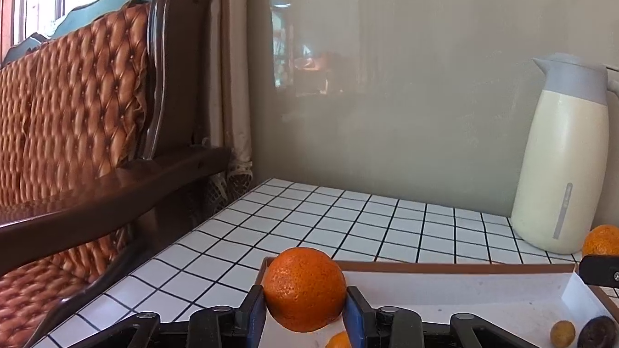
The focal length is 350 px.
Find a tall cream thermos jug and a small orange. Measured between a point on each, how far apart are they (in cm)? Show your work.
Tall cream thermos jug: at (564, 165), depth ≈ 35.3 cm
Small orange: at (304, 284), depth ≈ 13.7 cm
Difference across the image ≈ 35.1 cm
Depth difference = 35.3 − 13.7 = 21.6 cm
Straight-line distance = √(difference across the image² + depth difference²) = √(35.1² + 21.6²) = 41.2 cm
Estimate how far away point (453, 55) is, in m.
0.488
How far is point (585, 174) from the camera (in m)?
0.342
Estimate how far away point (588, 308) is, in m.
0.252
